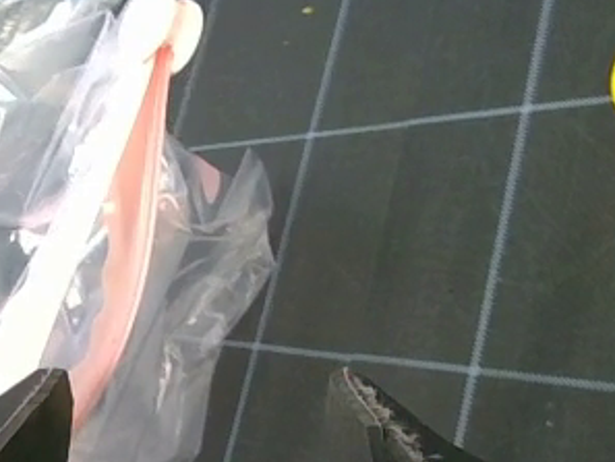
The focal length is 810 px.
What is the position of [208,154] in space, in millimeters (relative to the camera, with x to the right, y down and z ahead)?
(-55, -42, 448)

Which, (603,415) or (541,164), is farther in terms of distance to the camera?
(541,164)

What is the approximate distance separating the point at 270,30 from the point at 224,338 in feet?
0.580

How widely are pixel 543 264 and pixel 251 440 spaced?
14.4 cm

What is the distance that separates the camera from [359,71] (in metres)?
0.403

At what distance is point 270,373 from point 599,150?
0.533 ft

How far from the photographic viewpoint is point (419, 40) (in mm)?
387

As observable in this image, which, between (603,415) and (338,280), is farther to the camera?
(338,280)

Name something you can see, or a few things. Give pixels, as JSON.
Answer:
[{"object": "bag", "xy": [42, 286]}]

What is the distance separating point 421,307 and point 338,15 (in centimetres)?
17.3

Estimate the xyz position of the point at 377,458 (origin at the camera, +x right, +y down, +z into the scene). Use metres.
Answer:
(0.009, 0.031, 0.109)

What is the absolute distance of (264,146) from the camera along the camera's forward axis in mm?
424

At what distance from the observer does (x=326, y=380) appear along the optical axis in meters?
0.344

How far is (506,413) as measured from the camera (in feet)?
0.962

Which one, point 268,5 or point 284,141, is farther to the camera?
point 268,5

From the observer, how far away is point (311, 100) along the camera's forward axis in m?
0.415

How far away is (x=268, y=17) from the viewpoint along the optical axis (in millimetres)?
461

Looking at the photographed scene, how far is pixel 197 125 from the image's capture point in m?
0.465
